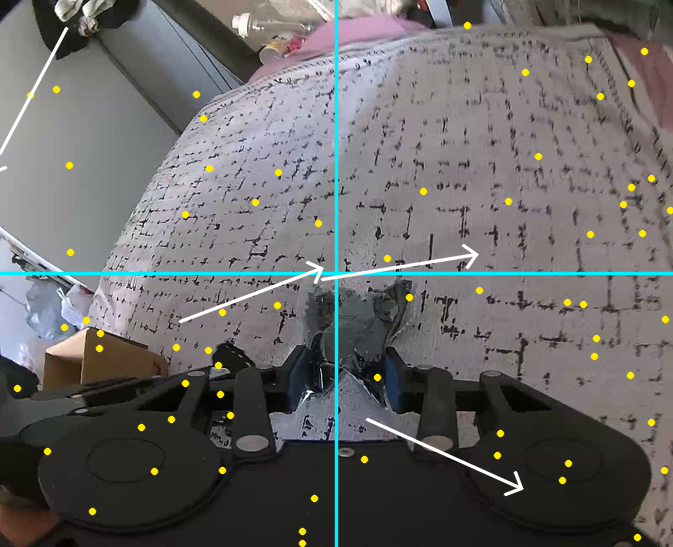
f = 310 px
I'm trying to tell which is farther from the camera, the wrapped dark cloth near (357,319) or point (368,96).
point (368,96)
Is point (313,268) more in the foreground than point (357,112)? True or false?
true
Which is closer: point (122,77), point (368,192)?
point (368,192)
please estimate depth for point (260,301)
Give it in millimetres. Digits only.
241
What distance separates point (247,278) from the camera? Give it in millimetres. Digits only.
260
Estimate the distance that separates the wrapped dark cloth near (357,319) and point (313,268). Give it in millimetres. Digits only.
104
